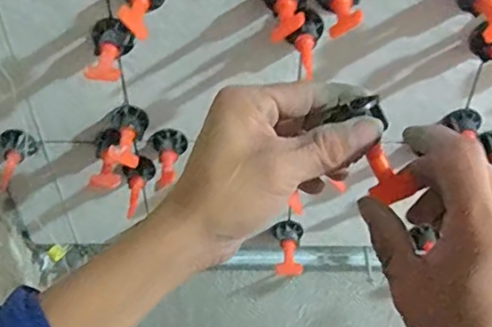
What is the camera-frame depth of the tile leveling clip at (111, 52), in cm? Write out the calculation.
Edge pixels: (115, 17), (104, 82)
Real span parallel to the image plane ~ 5.0 cm
Span in pixels = sqrt((115 - 104)**2 + (82 - 17)**2) = 66 px
Focal length ~ 570 px
Distance from the camera = focal length * real span / span in pixels = 570 * 5.0 / 66 = 43.2 cm
